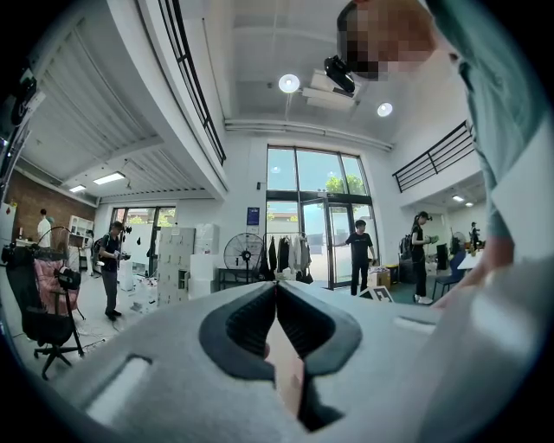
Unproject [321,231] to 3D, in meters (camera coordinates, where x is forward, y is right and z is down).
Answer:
(3.495, 1.264, 0.387)

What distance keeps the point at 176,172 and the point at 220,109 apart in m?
2.204

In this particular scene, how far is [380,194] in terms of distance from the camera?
357.8 cm

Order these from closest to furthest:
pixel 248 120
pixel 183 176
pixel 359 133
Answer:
pixel 183 176, pixel 248 120, pixel 359 133

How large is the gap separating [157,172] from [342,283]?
5233 millimetres

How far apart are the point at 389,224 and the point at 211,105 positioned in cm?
598.6

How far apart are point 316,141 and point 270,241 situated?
3512 millimetres

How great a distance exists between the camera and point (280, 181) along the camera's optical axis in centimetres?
369.1

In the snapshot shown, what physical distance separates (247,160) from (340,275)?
13.693 ft

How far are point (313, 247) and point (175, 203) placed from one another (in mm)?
3968

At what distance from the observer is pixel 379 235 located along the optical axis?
11.175ft

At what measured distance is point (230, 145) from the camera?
3.552m

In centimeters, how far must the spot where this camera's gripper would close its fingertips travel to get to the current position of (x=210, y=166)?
260.2

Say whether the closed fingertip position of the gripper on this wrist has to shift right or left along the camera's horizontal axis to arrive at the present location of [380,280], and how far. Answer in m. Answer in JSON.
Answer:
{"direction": "right", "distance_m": 2.443}

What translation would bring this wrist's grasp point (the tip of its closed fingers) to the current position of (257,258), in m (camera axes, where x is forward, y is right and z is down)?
(2.713, -0.426, 0.862)

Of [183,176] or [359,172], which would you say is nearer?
[183,176]

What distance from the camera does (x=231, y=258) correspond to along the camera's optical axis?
2.630 meters

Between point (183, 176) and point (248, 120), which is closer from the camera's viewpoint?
point (183, 176)

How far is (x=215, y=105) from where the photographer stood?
8.091ft

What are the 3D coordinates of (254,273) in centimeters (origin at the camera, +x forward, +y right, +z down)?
(265.8, -45.9, 121.9)

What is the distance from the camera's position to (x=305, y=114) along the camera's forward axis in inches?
149.34

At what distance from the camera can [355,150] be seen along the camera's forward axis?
3943 millimetres

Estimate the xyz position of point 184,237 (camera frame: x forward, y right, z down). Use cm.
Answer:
(244.9, -196.5, 43.0)

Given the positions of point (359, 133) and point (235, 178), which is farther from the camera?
point (359, 133)

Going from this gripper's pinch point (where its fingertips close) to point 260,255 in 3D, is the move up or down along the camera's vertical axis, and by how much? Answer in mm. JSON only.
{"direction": "down", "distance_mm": 801}

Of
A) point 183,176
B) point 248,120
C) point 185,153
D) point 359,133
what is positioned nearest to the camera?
point 185,153

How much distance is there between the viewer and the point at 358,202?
3705mm
